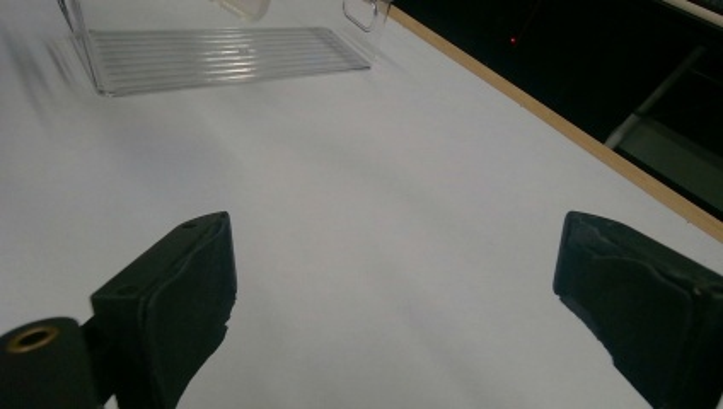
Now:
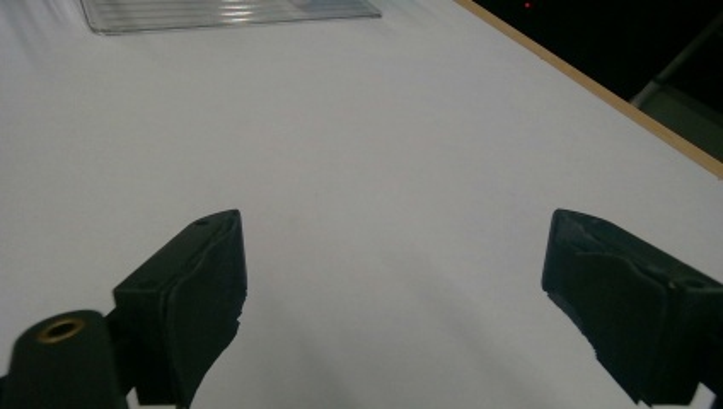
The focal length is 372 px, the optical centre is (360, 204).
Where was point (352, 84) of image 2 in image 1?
[341, 137]
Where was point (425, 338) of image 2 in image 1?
[407, 390]
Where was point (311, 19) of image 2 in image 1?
[304, 73]
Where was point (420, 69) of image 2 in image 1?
[406, 119]
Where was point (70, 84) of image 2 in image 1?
[79, 146]
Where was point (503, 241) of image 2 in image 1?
[483, 290]
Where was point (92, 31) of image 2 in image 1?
[100, 93]
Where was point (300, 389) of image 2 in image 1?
out of view
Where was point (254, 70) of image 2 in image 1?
[250, 126]
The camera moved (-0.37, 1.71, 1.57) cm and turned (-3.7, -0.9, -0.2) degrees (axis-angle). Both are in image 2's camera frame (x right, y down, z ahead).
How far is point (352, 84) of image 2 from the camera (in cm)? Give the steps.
Match in image 1: (341, 137)
Lens distortion: small
With the camera's turn undone = (341, 137) rotated by (3.7, 0.9, 0.2) degrees = (347, 112)
Parallax in y = 112 − 84 = 28 px
Pixels from centre = 112 − 204 = -92 px
Depth = (focal length × move down − pixels from centre × move ahead) ÷ parallax = (372 × 1.71 − (-92) × 1.57) ÷ 28 = (636.12 − (-144.44)) ÷ 28 = 780.56 ÷ 28 = 27.9 cm
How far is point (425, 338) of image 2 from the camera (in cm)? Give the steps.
Match in image 1: (407, 390)
Lens distortion: small
With the camera's turn undone = (407, 390) rotated by (3.7, 0.9, 0.2) degrees = (411, 361)
Parallax in y = 361 − 338 = 23 px
Pixels from centre = 361 − 204 = 157 px
Depth = (focal length × move down − pixels from centre × move ahead) ÷ parallax = (372 × 1.71 − 157 × 1.57) ÷ 23 = (636.12 − 246.49) ÷ 23 = 389.63 ÷ 23 = 16.9 cm
